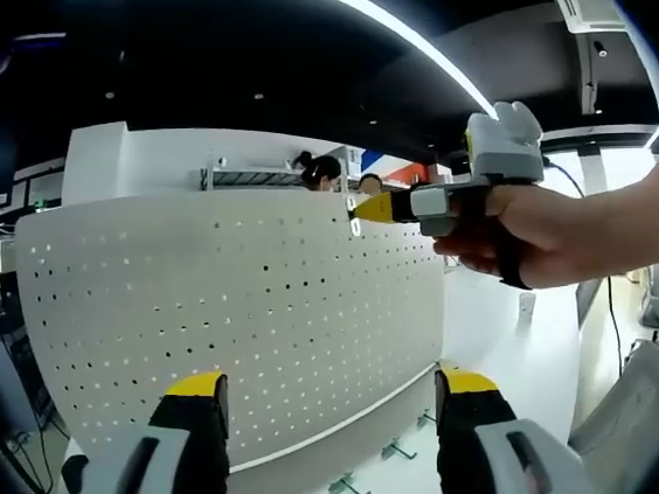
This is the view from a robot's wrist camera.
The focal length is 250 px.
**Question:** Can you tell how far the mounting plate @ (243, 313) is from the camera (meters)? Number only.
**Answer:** 0.257

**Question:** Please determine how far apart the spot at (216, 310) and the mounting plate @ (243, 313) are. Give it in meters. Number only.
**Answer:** 0.031

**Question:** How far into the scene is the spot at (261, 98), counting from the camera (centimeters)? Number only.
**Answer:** 229.8

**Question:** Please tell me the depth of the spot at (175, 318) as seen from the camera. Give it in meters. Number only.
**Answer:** 0.212

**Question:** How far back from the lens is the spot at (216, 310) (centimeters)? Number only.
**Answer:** 23.9

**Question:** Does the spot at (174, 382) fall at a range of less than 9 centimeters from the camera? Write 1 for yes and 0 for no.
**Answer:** 0

